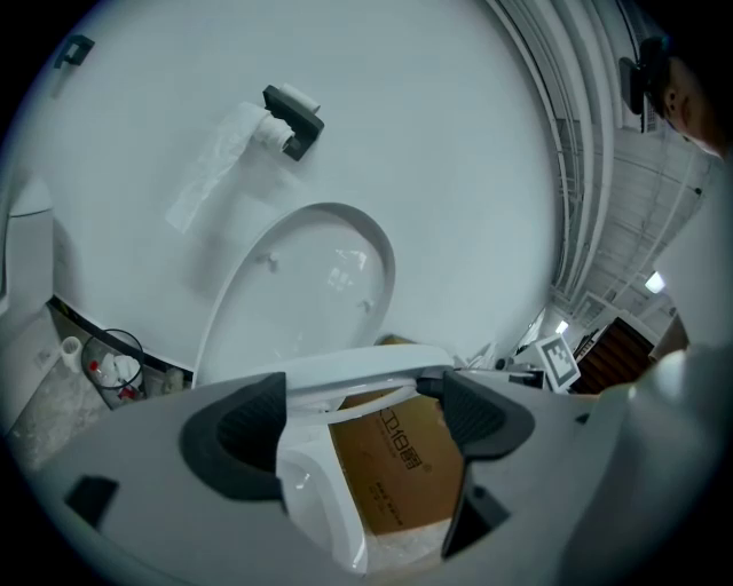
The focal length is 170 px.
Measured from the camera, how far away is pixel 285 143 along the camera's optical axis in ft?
0.960

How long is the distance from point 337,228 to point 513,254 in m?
1.389

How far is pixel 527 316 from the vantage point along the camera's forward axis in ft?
7.396

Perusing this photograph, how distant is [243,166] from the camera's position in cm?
33.2

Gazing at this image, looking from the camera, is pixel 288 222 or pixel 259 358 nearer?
pixel 288 222

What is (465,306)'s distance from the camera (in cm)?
106.7

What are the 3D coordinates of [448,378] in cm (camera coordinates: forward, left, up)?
(8.5, -4.5, -4.8)

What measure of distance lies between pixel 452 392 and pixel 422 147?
704mm

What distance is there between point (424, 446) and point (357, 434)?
36.2 centimetres

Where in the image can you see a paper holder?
[291, 120]

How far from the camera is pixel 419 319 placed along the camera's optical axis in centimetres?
91.8

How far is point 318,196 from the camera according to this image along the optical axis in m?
0.452

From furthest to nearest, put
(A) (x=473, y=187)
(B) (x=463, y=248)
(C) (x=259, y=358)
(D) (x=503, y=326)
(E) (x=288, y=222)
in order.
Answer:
(D) (x=503, y=326), (B) (x=463, y=248), (A) (x=473, y=187), (C) (x=259, y=358), (E) (x=288, y=222)

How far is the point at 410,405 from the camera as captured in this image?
611mm

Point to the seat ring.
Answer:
(355,370)

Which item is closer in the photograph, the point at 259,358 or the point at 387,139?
the point at 259,358

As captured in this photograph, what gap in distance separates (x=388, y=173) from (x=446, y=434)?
0.904 meters

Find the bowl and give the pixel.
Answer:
(321,504)

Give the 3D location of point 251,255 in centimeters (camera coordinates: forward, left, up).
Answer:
(25.2, 19.2, 6.2)

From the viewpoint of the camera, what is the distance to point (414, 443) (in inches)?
20.54
